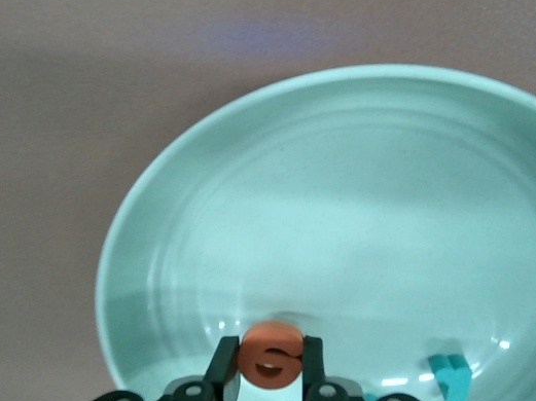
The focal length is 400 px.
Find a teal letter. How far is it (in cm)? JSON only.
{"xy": [451, 377], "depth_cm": 16.8}
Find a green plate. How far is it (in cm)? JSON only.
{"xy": [379, 175], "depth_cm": 14.0}
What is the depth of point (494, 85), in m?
0.102
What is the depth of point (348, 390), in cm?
15.5
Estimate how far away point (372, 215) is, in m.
0.147
